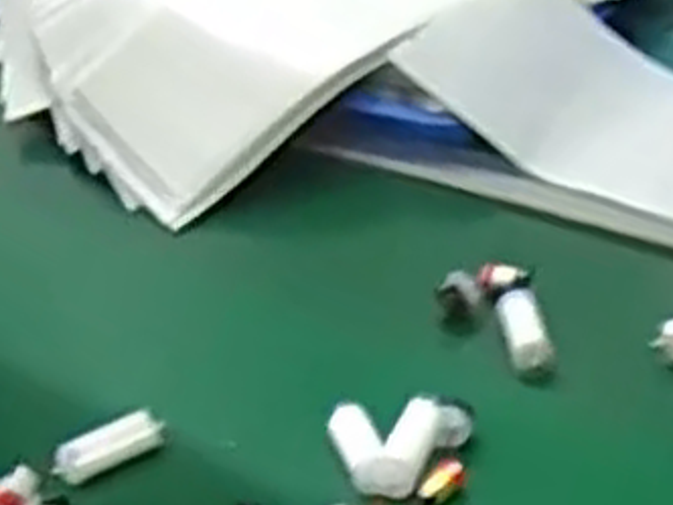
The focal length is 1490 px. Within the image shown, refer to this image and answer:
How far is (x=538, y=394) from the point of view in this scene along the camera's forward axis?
788 millimetres

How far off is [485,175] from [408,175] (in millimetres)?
52

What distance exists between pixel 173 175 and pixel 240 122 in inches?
2.60

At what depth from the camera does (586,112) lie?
0.975 meters

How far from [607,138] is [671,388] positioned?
9.46 inches

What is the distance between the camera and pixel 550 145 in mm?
974

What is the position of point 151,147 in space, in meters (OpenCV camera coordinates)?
(-0.124, -0.071, 1.007)

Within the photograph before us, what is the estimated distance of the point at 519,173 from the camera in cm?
97.3

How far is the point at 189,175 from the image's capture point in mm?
993

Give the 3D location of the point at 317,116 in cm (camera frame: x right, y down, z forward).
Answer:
(-1.3, -9.1, 100.7)

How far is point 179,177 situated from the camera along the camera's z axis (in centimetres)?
98.8

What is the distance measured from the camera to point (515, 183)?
0.972m

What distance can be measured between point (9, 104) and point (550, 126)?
0.416 m

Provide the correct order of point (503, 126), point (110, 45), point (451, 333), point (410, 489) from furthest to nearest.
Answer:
1. point (110, 45)
2. point (503, 126)
3. point (451, 333)
4. point (410, 489)

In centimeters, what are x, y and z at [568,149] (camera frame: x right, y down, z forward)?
(15.2, -6.8, 96.9)

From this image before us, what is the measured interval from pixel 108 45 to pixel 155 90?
8.3 cm

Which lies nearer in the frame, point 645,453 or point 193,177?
point 645,453

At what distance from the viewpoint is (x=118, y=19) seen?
1.144 metres

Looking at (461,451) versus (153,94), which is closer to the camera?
(461,451)

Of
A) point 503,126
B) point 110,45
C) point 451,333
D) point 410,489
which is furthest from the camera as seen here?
point 110,45

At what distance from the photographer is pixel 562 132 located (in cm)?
97.3

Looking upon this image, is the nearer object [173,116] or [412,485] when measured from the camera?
[412,485]

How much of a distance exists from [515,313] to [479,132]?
215 millimetres
